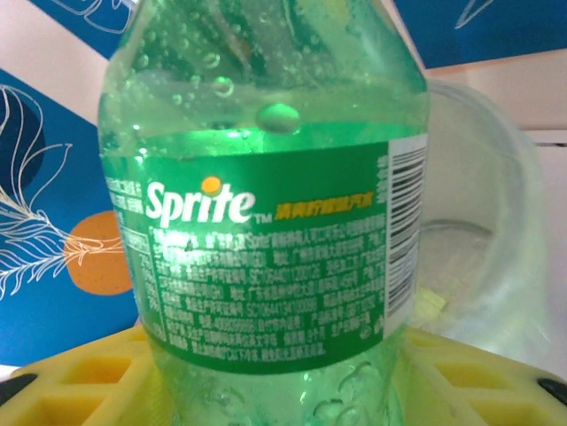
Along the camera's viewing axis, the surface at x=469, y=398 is 5.8 centimetres out.
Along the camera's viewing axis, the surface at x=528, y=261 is 18.2 centimetres out.
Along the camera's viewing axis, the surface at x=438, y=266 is 48.6 centimetres out.
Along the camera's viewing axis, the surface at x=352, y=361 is 6.4 centimetres out.
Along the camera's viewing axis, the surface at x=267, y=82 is 5.9 centimetres out.
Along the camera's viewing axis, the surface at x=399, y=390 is 7.5 centimetres out.
